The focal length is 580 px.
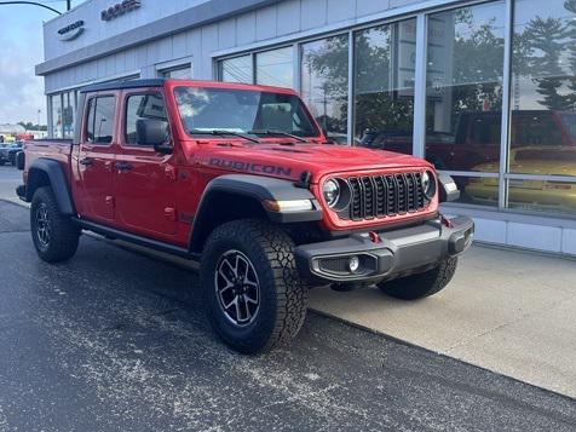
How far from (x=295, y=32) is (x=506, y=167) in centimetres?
486

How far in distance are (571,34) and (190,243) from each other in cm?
533

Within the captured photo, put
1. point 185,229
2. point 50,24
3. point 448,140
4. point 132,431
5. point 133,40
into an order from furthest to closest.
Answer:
point 50,24
point 133,40
point 448,140
point 185,229
point 132,431

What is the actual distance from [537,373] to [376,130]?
600 cm

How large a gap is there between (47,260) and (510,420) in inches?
210

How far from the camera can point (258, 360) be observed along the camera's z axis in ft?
12.9

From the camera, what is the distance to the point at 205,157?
14.4 feet

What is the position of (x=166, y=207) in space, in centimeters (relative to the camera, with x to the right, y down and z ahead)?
(-101, -7, 478)

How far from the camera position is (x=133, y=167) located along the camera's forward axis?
5.13 metres

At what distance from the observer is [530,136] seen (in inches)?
282

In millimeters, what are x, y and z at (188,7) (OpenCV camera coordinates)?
(-2382, -4966, 13567)

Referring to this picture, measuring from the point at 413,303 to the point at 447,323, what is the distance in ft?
1.76

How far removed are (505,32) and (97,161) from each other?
5255 millimetres

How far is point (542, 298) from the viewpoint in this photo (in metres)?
5.31

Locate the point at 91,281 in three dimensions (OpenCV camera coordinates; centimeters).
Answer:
(-203, 67, 600)

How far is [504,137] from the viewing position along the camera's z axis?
24.1 feet

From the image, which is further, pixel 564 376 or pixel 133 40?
pixel 133 40

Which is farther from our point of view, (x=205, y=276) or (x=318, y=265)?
(x=205, y=276)

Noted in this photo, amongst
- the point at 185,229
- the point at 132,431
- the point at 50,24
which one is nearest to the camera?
the point at 132,431

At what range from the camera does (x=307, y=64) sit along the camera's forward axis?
34.3 ft

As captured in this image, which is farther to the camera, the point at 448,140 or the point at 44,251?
the point at 448,140

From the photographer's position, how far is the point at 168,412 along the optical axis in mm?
3220

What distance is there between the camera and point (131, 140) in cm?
526
